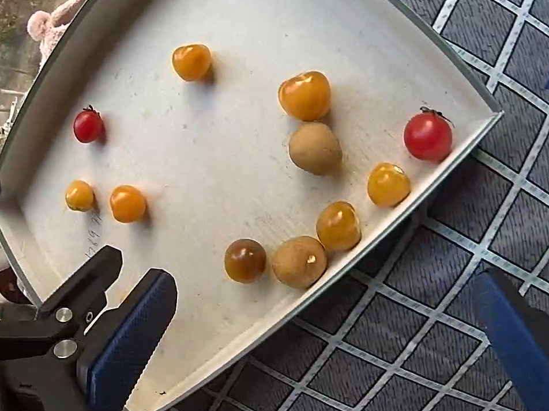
Input: Suppose the planner flips the frame vertically. Which side, left or right, holds the red cherry tomato located at x=426, y=135?
Output: right
Input: With sorted(objs, key=lambda o: o.x), would the chequered grey cloth located at x=378, y=398 appear before or after a detection at the image's centre column?
Output: after
Input: Should the camera pan right to bring the chequered grey cloth located at x=378, y=398 to the centre of the shot?
Output: yes
